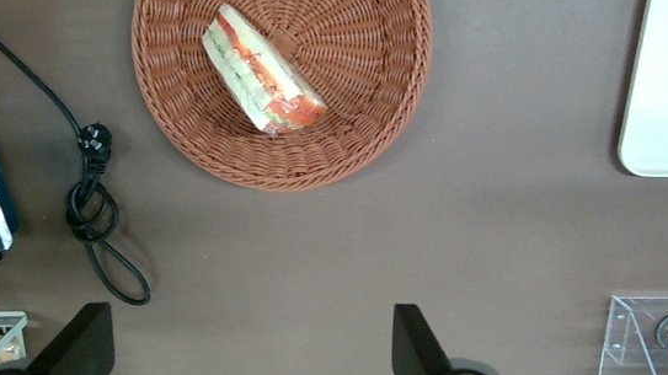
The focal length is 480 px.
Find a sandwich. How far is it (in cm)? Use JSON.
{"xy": [260, 70], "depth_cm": 42.9}
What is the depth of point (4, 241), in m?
0.47
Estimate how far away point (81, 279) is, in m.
0.59
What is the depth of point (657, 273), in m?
0.57
